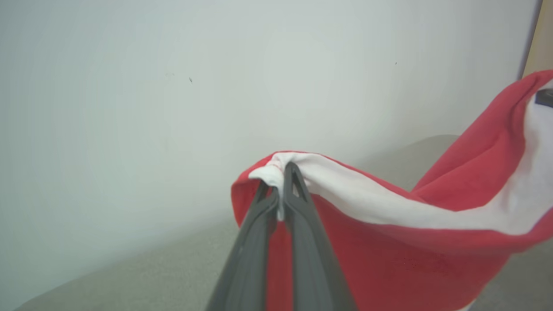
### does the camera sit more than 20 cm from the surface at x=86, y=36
Yes

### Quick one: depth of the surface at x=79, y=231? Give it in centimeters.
About 42.9 cm

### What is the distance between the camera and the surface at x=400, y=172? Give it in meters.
About 0.466 m

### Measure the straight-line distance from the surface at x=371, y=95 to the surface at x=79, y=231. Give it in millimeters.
About 792 mm

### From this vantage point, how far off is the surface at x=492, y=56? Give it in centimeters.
About 81.3 cm

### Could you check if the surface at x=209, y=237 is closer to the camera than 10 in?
No

